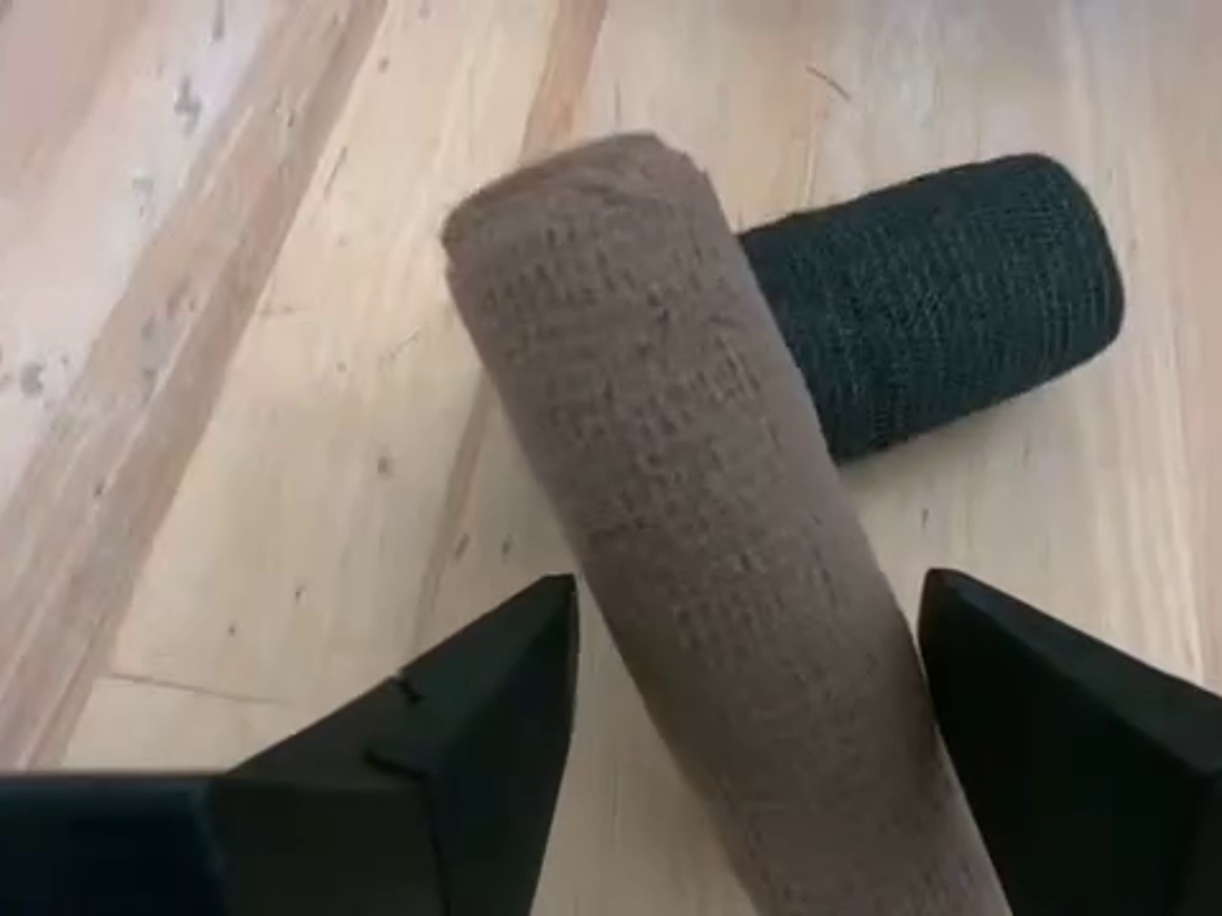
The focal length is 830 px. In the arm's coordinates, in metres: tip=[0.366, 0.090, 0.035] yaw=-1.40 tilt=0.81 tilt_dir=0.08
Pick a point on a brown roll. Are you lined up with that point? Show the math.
Brown roll: at (616, 315)
Spot straight below the gripper: (746, 605)
Gap right in the image ≈ -0.020 m
Gap up in the image ≈ 0.018 m
Image right, in the arm's axes = (cos(yaw), sin(yaw)) = (cos(-1.40), sin(-1.40)) = (0.170, -0.985)
Image up, in the arm's axes = (-sin(yaw), cos(yaw)) = (0.985, 0.170)
Move = gap right × image right + gap up × image up = -0.020 × (0.170, -0.985) + 0.018 × (0.985, 0.170) = (0.014, 0.023) m
Target = tip + move = (0.366, 0.090) + (0.014, 0.023) = (0.380, 0.113) m
Distance to move = √(0.014² + 0.023²) = 0.027 m
Lined up (within 0.02 m)? 0.027 ≥ 0.02, so no
